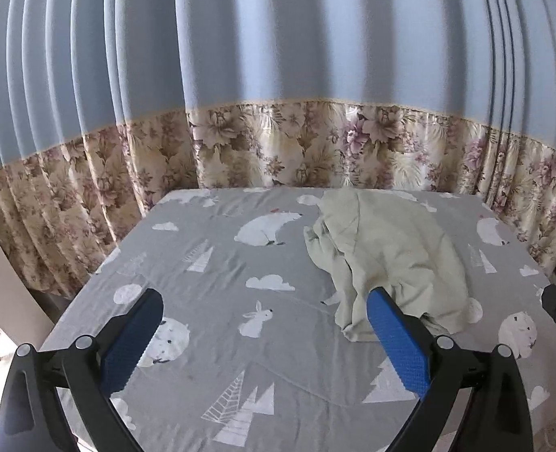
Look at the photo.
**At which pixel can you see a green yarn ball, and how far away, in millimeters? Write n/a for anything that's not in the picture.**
n/a

**does the camera sit more than 490mm from the bed near x=202, y=326
Write n/a for anything that's not in the picture.**
No

**Given the garment and point x=126, y=169, return the one farther from the camera. Write n/a for anything that's not in the picture.**
Point x=126, y=169

